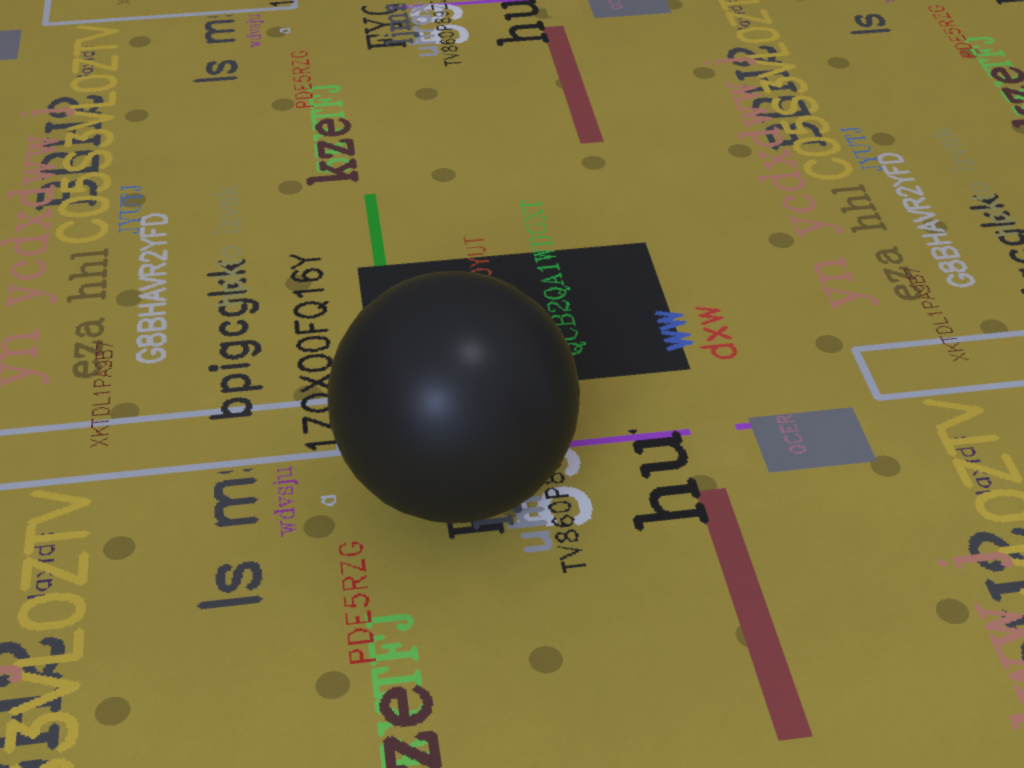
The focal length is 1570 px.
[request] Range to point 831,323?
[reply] about 31.7 centimetres
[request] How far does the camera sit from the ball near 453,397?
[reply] about 24.7 centimetres
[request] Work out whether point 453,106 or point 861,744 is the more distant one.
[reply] point 453,106
